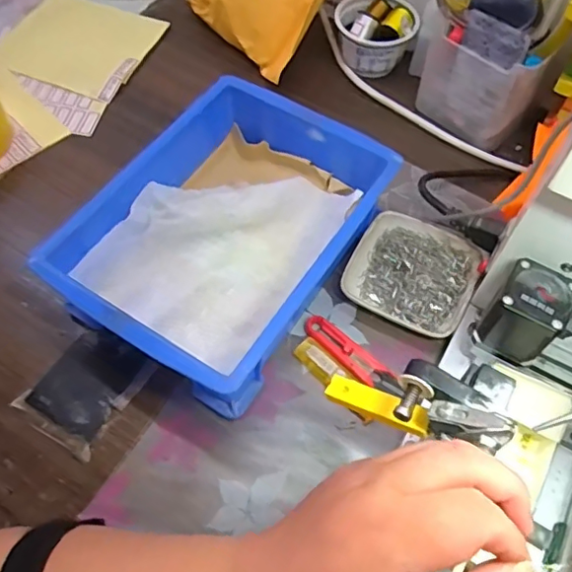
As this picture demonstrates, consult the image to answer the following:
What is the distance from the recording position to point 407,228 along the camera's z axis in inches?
19.02

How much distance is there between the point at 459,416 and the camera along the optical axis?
286 mm

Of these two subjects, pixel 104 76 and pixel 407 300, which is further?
pixel 104 76

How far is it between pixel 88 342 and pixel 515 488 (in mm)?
333

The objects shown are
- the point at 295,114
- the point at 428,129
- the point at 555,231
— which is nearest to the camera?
the point at 555,231

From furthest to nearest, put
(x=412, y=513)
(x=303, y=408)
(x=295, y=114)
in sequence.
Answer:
(x=295, y=114)
(x=303, y=408)
(x=412, y=513)

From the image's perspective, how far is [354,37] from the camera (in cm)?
57.0

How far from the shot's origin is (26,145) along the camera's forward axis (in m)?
0.57

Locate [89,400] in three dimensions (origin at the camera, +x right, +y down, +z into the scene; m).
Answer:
(-0.147, 0.086, 0.419)

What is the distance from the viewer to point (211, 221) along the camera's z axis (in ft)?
1.55

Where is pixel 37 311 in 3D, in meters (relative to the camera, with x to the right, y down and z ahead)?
(-0.205, 0.021, 0.466)

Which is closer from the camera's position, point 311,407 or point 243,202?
point 311,407

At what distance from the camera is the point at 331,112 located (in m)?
0.57

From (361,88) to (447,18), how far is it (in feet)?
0.38

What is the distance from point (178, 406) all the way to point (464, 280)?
24.4 cm

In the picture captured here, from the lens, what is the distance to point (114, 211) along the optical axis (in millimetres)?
437

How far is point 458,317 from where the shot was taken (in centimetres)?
43.6

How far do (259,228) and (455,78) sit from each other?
234 mm

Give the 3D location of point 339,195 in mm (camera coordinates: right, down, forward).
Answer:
(47, -79, 492)

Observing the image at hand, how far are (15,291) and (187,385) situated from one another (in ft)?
0.57

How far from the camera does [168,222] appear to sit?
1.505ft

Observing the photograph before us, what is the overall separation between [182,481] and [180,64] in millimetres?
443

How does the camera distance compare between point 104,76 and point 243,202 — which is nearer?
point 243,202
